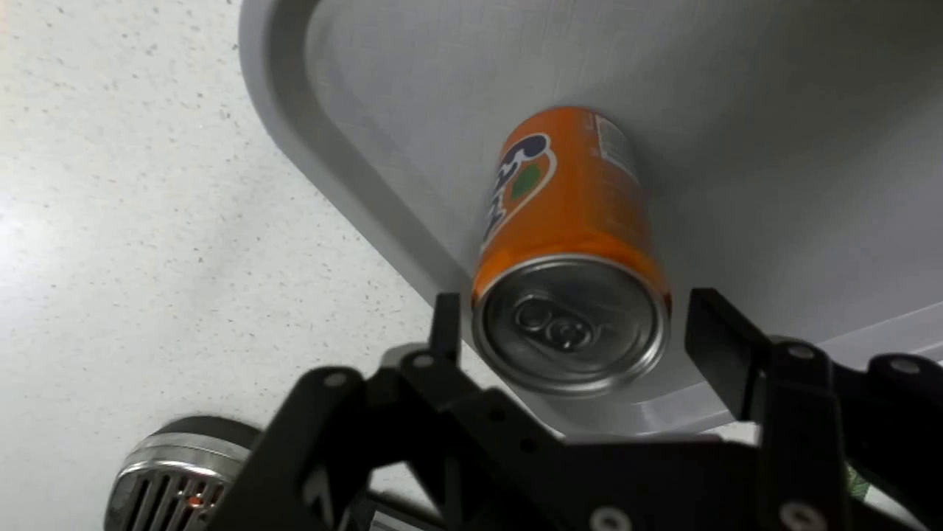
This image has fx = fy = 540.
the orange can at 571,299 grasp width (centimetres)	4.7
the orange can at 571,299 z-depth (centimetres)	14.3
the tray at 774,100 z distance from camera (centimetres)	20.6
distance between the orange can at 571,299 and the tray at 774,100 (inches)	5.1
